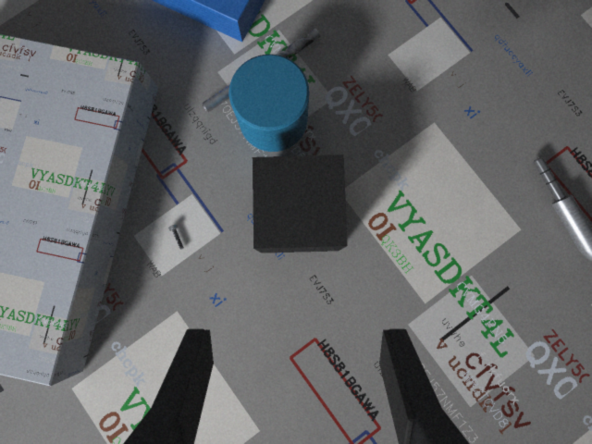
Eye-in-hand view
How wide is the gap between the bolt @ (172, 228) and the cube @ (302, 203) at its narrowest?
4.9 centimeters
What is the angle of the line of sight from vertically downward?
7 deg
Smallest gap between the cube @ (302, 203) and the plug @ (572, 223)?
12.8 centimeters
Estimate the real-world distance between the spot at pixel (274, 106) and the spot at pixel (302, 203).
5.8 centimeters
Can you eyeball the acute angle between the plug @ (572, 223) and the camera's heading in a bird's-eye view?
26 deg
